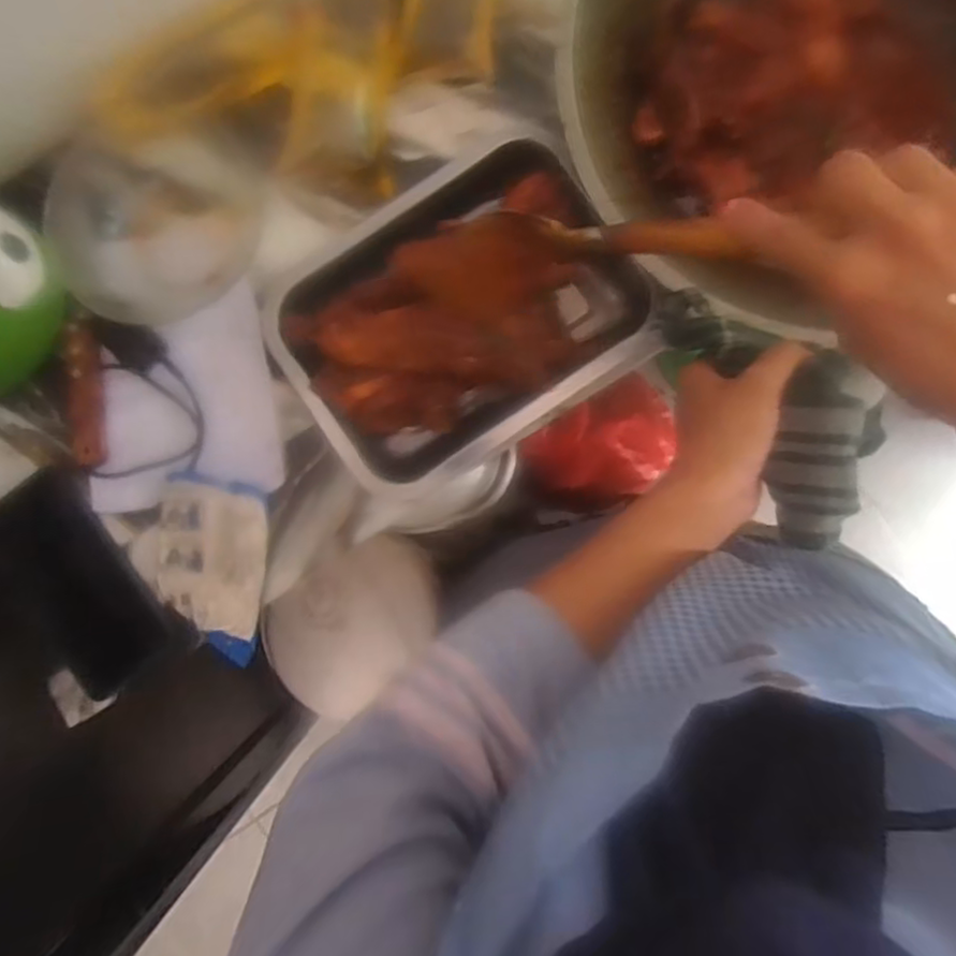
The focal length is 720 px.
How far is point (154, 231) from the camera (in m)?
0.531
